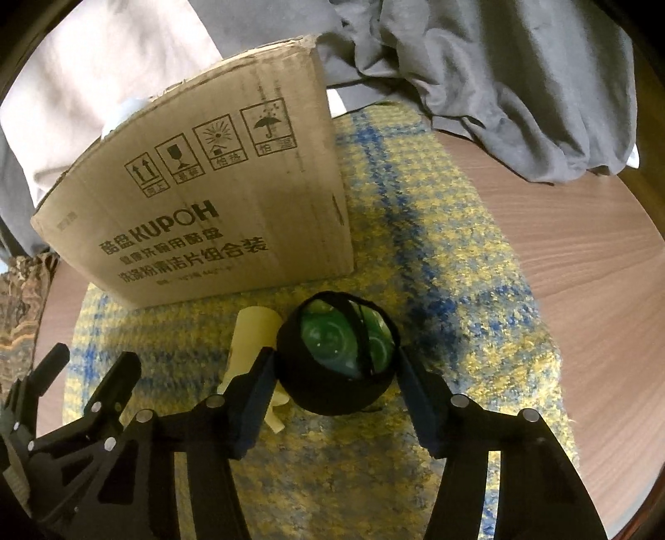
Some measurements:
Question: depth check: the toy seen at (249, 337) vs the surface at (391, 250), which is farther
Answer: The surface at (391, 250)

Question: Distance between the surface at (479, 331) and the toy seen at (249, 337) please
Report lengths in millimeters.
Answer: 144 mm

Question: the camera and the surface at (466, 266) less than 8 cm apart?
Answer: No

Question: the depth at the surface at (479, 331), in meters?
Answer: 0.147 m

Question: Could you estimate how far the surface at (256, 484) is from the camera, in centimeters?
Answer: 11.9 cm

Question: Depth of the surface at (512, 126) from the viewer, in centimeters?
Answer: 23.0 cm

